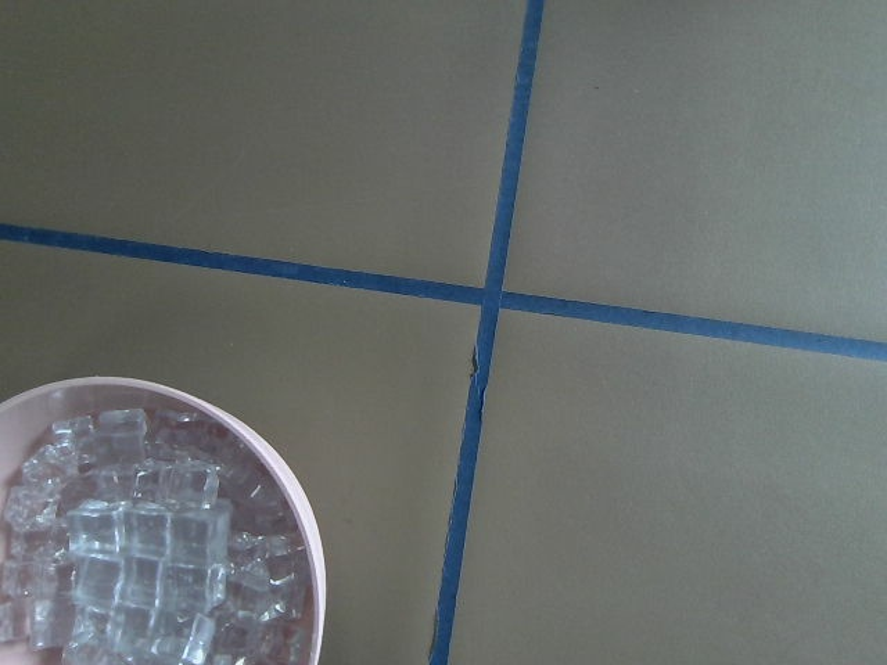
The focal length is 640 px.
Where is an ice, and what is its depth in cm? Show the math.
Pixel: (93, 522)
Endpoints: (93, 500), (96, 551)
Apparent size = √((96 − 93)² + (551 − 500)²) = 51 px
Physical size ≈ 2.5 cm
Distance = focal length × physical size / apparent size = 640 × 2.5 / 51 = 31.4 cm
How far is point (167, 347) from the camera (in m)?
0.386
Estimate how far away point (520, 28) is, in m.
0.385
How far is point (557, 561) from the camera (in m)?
0.362
